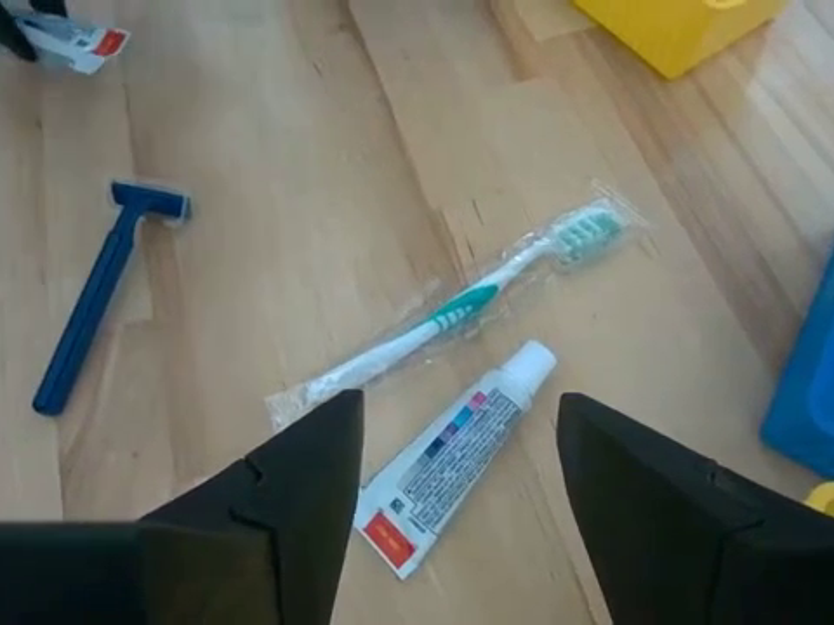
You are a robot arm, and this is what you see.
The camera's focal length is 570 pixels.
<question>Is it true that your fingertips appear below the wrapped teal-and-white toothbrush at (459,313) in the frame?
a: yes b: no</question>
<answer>a: yes</answer>
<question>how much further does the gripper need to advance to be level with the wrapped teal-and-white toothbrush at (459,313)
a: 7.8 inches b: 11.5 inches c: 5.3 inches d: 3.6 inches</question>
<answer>c: 5.3 inches</answer>
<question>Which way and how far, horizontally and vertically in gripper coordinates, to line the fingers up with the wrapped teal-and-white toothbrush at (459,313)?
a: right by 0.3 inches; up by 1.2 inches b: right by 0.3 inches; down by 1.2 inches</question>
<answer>b: right by 0.3 inches; down by 1.2 inches</answer>
